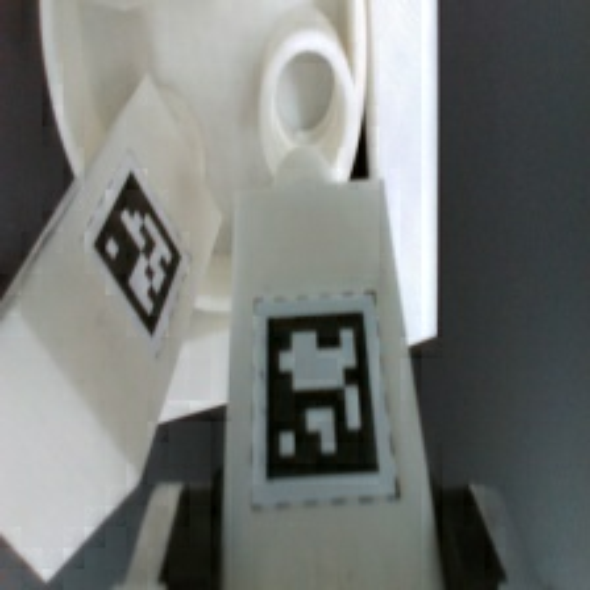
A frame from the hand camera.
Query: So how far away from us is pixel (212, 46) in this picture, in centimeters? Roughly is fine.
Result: Approx. 15 centimeters
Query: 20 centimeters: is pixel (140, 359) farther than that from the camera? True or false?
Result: False
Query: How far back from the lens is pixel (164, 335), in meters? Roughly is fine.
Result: Approx. 0.12 meters
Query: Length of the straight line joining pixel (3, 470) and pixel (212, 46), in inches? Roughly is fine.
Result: Approx. 4 inches
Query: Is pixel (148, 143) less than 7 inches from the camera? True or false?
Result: True
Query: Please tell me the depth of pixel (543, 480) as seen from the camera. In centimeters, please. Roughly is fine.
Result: Approx. 23 centimeters
